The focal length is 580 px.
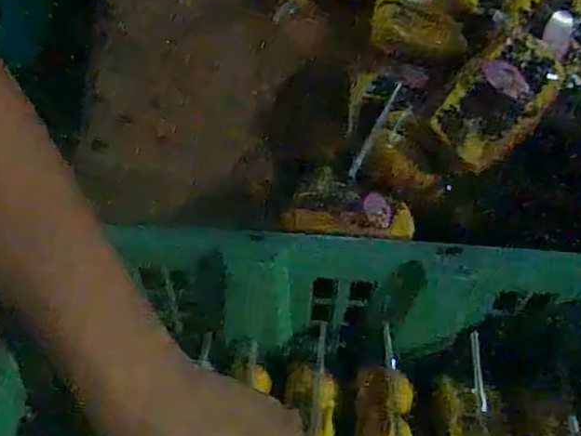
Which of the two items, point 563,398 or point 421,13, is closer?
point 563,398

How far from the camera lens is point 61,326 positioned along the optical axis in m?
0.314

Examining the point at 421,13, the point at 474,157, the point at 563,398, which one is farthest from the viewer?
the point at 421,13

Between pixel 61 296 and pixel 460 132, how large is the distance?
0.995ft

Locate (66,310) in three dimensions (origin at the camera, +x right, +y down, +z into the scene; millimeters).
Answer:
(-123, 51, 316)

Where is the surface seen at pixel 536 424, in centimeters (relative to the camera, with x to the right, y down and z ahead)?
(16.1, 13.5, 37.7)

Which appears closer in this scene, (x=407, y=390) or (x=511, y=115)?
(x=407, y=390)

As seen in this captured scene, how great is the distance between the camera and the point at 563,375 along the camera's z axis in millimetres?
377

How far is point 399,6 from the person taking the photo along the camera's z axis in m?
0.556

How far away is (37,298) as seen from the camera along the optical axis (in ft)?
1.021

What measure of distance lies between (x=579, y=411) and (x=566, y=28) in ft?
1.041

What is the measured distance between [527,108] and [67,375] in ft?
1.219

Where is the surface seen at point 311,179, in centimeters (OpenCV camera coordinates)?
(1.8, -3.2, 49.5)

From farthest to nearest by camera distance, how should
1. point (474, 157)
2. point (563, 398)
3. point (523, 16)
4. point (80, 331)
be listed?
point (523, 16)
point (474, 157)
point (563, 398)
point (80, 331)

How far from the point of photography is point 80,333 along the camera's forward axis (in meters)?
0.316

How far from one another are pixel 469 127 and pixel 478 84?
3.6 centimetres

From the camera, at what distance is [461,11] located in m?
0.509

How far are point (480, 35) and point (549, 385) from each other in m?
0.294

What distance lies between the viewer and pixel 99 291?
32.1 centimetres

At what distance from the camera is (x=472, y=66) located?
45.3cm

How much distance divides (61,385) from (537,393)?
296 millimetres

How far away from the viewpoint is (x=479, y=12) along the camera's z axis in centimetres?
50.2

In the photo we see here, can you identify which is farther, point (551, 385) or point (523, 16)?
point (523, 16)
